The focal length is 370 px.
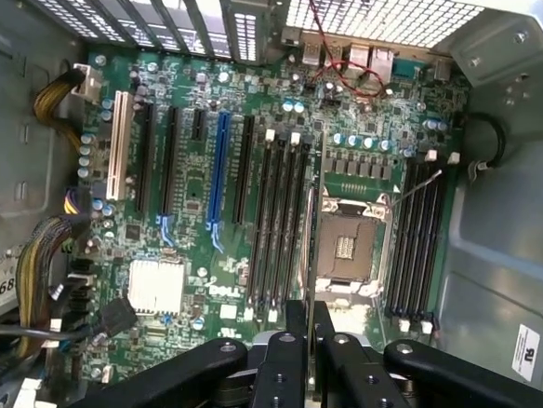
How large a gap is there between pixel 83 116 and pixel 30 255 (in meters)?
0.129

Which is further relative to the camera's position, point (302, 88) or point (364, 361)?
point (302, 88)

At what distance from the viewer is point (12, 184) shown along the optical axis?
9.39 inches

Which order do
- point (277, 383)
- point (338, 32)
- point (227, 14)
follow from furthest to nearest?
point (338, 32) > point (227, 14) > point (277, 383)

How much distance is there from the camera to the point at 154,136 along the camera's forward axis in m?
0.304

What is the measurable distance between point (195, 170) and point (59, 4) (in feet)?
0.471

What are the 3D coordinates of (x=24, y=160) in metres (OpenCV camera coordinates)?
(-0.167, -0.029, 0.248)

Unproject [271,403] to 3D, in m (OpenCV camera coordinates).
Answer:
(0.000, 0.042, 0.076)

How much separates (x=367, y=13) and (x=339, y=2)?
0.075 feet

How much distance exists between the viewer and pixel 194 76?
304mm

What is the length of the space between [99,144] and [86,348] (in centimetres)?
17.6

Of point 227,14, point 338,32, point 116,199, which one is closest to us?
point 227,14

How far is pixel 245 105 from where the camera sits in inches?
12.17

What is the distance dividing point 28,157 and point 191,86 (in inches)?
5.19

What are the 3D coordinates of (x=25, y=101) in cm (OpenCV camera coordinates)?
(-16.2, -6.8, 24.2)

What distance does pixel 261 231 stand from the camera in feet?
1.029

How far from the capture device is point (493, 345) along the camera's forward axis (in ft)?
0.822

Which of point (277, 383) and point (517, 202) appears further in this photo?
point (517, 202)

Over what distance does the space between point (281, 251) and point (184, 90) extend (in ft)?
0.516

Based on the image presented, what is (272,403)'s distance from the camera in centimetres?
7.6

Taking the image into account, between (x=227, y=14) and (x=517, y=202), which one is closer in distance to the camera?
(x=227, y=14)

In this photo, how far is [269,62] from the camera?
307mm

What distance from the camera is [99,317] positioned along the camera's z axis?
25.9cm
